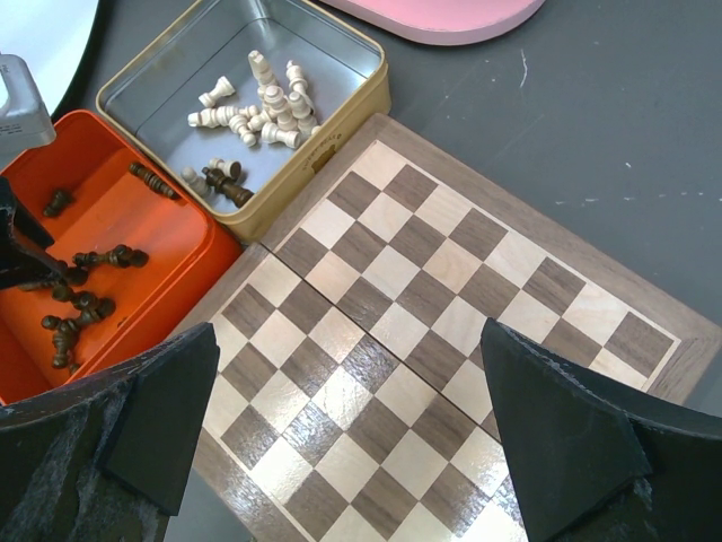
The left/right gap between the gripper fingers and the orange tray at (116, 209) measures 21.4 cm to the left.
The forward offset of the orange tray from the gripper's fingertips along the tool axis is 21.7 cm.
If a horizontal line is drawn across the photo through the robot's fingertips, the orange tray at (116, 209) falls above it.
